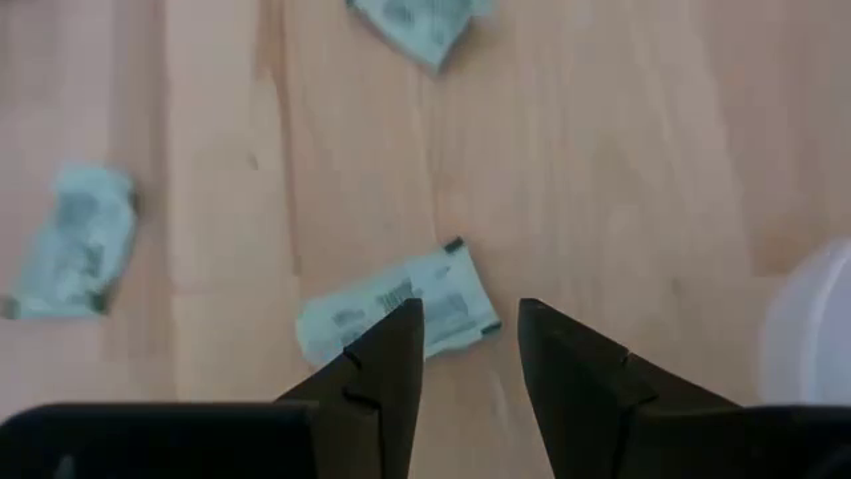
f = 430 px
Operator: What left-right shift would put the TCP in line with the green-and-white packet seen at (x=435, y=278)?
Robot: left 8 millimeters
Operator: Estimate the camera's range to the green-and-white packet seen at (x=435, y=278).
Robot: 138 millimeters
